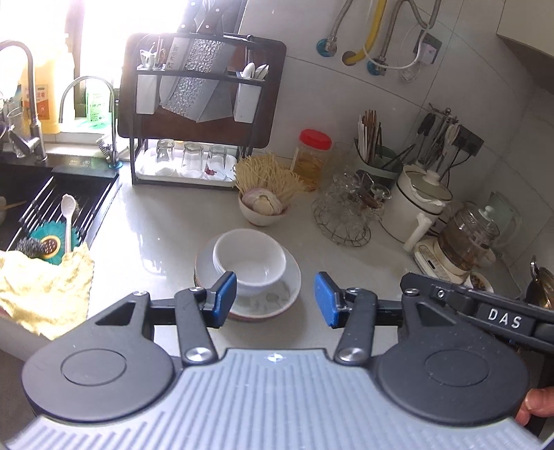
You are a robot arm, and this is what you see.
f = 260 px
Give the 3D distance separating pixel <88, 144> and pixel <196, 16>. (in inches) Approx. 22.2 inches
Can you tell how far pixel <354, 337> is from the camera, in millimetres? Approx. 67 millimetres
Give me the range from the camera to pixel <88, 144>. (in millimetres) Approx. 669 millimetres
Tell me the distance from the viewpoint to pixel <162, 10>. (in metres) Approx. 0.509 metres
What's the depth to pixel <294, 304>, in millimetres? Approx. 478 millimetres
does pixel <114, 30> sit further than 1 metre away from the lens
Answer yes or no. No
